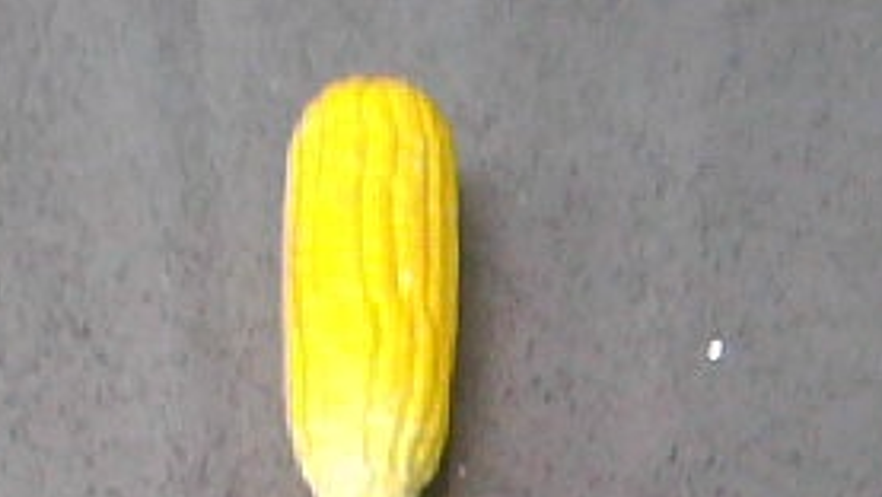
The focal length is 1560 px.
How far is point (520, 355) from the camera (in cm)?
45.0
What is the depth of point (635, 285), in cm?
47.1
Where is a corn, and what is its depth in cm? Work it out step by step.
Pixel: (370, 192)
Edges: (284, 324), (456, 324)
Apparent size = 456 - 284 = 172 px
Physical size ~ 4.5 cm
Distance = focal length * physical size / apparent size = 1560 * 4.5 / 172 = 40.8 cm
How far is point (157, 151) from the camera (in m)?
0.533
